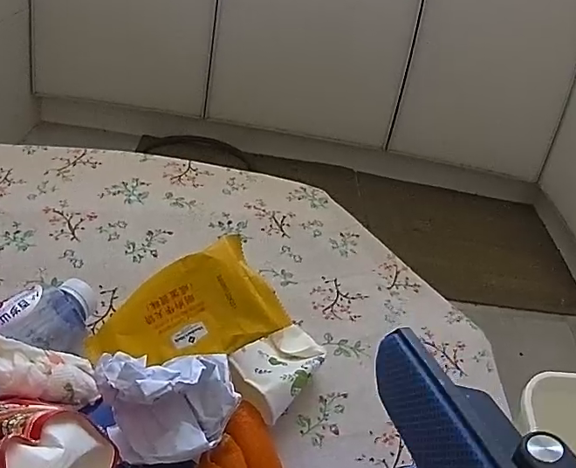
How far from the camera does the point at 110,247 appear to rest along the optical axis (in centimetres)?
45.8

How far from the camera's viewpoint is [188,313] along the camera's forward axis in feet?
1.162

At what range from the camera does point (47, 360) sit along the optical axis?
297mm

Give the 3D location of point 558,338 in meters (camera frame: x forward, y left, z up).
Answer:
(0.910, -0.518, -0.198)

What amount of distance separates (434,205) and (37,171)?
885 millimetres

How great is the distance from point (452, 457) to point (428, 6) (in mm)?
1051

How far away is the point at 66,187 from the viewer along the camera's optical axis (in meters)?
0.510

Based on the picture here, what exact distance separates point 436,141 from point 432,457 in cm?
113.5

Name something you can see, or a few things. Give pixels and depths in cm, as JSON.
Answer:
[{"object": "yellow pouch", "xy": [192, 299], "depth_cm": 35.6}, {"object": "floral table", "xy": [74, 221], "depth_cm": 47.2}, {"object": "plastic bottle", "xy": [35, 306], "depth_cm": 32.7}, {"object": "crumpled paper", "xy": [165, 400], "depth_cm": 26.9}]

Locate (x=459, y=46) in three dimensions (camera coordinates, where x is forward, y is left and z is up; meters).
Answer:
(1.030, -0.369, 0.369)

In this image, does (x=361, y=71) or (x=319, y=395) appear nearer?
(x=319, y=395)

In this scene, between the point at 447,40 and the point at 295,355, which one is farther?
the point at 447,40

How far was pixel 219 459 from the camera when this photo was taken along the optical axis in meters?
0.290

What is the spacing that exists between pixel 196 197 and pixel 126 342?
0.765 feet

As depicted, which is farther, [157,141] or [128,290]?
[157,141]

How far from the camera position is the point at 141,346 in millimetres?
342

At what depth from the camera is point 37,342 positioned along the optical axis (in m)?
0.321

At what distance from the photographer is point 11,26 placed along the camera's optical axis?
91.5 centimetres
